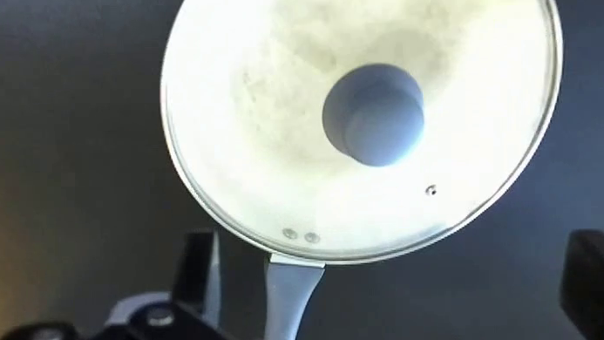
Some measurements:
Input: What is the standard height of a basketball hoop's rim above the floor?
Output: A standard basketball rim is 10 feet, or about 3.05 metres, above the floor.
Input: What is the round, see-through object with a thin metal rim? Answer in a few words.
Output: A glass pan lid
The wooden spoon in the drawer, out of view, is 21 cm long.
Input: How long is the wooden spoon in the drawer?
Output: The wooden spoon in the drawer is 21 cm long.
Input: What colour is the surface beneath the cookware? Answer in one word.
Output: Black
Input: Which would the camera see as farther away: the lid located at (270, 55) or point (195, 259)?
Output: The lid located at (270, 55) is further away.
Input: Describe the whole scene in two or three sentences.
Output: A pan covered with a round, see-through lid sits on a dark surface, with its handle pointing toward the bottom of the photo. The lid has a rounded knob and a small vent hole. Blurry dark gripper parts show at the lower left and right edges.
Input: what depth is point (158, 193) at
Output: Its depth is about 532 millimeters.
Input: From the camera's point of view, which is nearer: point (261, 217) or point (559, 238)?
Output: Point (261, 217), it seems.
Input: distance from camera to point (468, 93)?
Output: The camera is 511 millimeters from point (468, 93).
